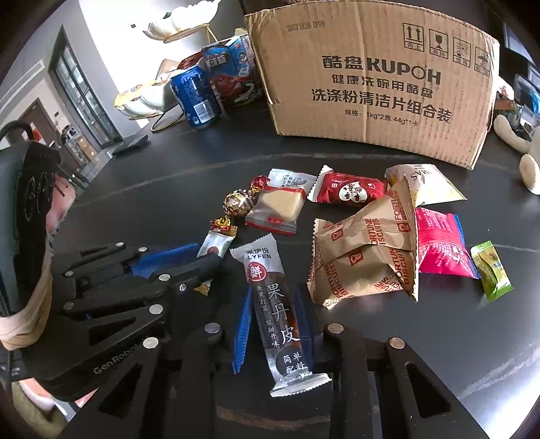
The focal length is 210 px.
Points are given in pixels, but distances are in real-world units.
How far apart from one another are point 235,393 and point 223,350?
6.2 centimetres

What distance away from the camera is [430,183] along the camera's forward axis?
118mm

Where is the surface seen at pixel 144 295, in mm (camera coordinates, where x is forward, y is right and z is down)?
(87, -64, 32)

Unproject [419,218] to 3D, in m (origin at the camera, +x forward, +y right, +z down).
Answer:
(0.104, 0.090, -0.008)

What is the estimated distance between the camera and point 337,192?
14.6cm

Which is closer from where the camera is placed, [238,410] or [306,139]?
[238,410]

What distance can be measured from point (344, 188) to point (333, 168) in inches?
1.92

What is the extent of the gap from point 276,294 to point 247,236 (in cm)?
6.1

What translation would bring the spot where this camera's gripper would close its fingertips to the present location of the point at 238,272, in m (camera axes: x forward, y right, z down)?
(0.016, -0.025, -0.008)

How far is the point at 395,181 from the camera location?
0.141 meters

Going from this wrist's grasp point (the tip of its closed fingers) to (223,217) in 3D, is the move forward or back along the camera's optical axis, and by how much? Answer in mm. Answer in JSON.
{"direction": "forward", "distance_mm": 50}

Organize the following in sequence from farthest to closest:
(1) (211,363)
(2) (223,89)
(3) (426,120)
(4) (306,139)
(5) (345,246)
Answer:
(2) (223,89) → (4) (306,139) → (3) (426,120) → (5) (345,246) → (1) (211,363)

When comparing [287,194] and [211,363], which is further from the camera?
[287,194]

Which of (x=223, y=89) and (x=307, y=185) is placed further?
(x=223, y=89)

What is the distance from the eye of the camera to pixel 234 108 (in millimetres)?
333

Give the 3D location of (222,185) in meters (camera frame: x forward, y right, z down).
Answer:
(0.208, -0.052, -0.049)

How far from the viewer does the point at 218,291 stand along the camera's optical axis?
5.55 inches

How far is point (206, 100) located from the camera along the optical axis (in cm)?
28.5

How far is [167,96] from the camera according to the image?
0.303 metres

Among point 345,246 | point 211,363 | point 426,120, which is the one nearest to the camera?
point 211,363

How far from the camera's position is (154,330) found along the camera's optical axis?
73mm

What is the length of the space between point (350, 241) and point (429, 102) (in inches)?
6.02

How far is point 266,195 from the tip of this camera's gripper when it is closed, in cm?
7.8

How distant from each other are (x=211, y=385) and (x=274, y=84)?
8.86 inches

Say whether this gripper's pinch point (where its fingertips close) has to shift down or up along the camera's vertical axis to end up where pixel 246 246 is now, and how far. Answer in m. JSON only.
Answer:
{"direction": "up", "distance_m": 0.027}

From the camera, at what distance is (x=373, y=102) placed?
143 millimetres
